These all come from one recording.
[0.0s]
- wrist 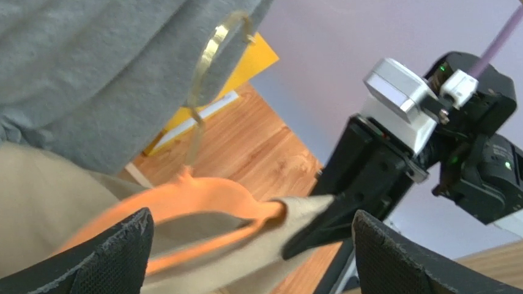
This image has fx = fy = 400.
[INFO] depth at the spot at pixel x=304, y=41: 83.1 centimetres
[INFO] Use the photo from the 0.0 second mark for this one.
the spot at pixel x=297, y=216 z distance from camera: 29.0 centimetres
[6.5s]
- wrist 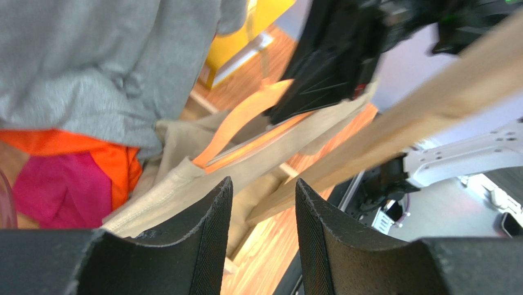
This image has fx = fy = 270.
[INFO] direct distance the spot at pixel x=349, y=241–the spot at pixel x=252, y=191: 50.7 centimetres
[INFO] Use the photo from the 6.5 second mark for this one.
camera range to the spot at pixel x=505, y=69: 11.8 centimetres
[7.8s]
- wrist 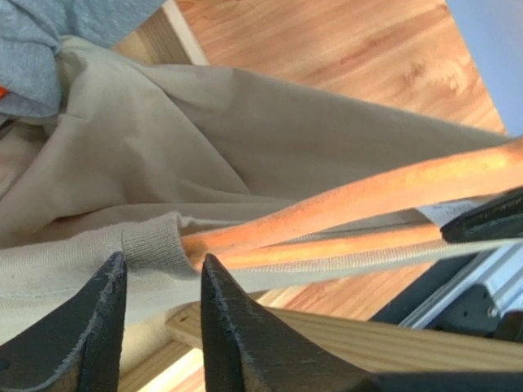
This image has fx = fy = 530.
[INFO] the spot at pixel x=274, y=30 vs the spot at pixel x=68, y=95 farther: the spot at pixel x=274, y=30
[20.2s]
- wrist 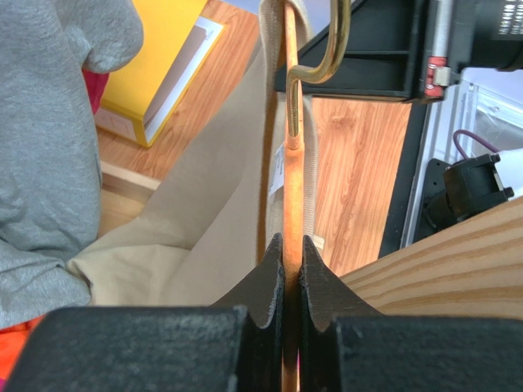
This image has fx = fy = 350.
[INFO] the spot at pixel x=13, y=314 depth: 32.2 centimetres
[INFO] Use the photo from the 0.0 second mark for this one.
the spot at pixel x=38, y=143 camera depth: 46.7 centimetres
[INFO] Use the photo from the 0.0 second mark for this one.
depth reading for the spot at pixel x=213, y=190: 20.8 centimetres
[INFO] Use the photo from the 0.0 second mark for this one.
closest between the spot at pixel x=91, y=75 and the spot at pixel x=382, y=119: the spot at pixel x=382, y=119
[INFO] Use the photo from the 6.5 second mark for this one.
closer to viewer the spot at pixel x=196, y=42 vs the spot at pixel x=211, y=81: the spot at pixel x=196, y=42
